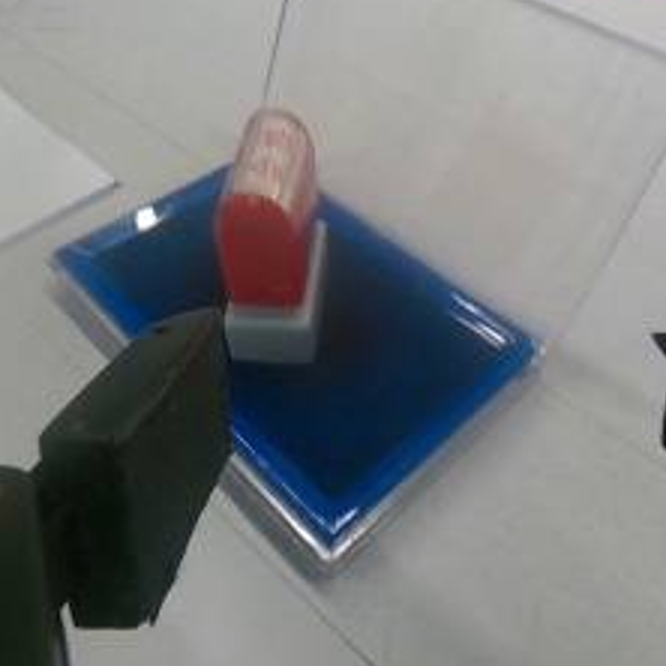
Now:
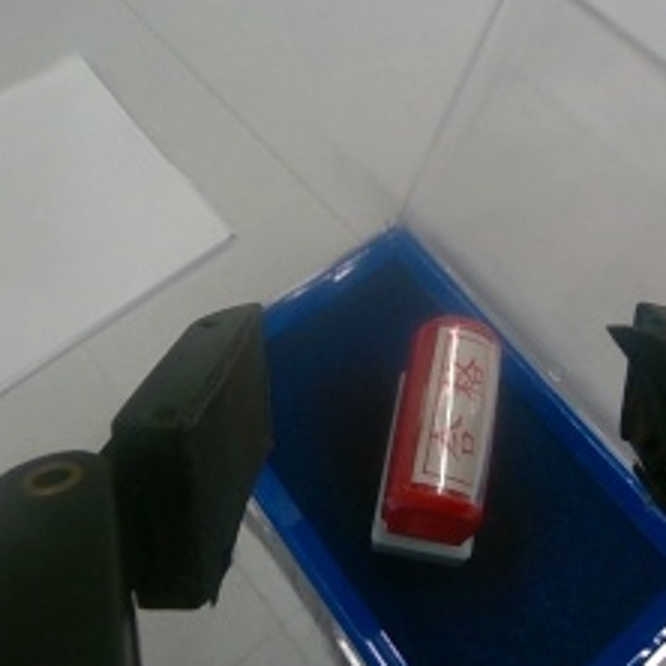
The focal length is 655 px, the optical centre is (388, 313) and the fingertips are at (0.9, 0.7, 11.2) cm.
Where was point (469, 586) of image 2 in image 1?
[320, 374]
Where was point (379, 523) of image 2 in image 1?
[228, 307]
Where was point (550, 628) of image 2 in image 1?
[391, 397]
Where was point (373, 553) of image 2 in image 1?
[235, 362]
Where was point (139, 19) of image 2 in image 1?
[41, 54]
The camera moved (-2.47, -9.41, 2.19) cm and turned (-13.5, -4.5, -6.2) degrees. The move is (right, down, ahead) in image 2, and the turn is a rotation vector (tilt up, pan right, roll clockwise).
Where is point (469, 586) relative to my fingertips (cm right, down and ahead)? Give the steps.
Match in image 1: (320, 374)
Lens distortion: small
With the camera's turn undone = (320, 374) rotated by (13.5, 4.5, 6.2) degrees = (374, 214)
Shift in y = 214 - 586 = -372 px
Pixels from centre = 214 - 313 = -99 px
Depth = (focal length · move down - pixels from centre · move ahead) / shift = (655 · (-9.41) - (-99) · 2.19) / (-372) = (-6163.55 - (-216.81)) / (-372) = -5946.74 / (-372) = 16.0 cm
Right of the camera = (x - centre x) · depth / focal length = (469 - 388) · 16.0 / 655 = 2.0 cm
Down from the camera = (y - centre y) · depth / focal length = (586 - 313) · 16.0 / 655 = 6.7 cm
From the fingertips = (right, down, depth) - fingertips = (2.0, 6.7, 16.0) - (0.9, 0.7, 11.2) = (1.1, 6.0, 4.8) cm
Between the fingers? no
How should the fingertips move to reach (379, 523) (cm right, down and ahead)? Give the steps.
Match in image 1: (228, 307)
Lens distortion: small
With the camera's turn undone = (228, 307) rotated by (13.5, 4.5, 6.2) degrees = (287, 136)
Shift in y = 136 - 523 = -387 px
Pixels from centre = 136 - 313 = -177 px
Depth = (focal length · move down - pixels from centre · move ahead) / shift = (655 · (-9.41) - (-177) · 2.19) / (-387) = (-6163.55 - (-387.63)) / (-387) = -5775.92 / (-387) = 14.9 cm
Right of the camera = (x - centre x) · depth / focal length = (379 - 388) · 14.9 / 655 = -0.2 cm
Down from the camera = (y - centre y) · depth / focal length = (523 - 313) · 14.9 / 655 = 4.8 cm
From the fingertips = (right, down, depth) - fingertips = (-0.2, 4.8, 14.9) - (0.9, 0.7, 11.2) = (-1.1, 4.1, 3.7) cm
Between the fingers? no
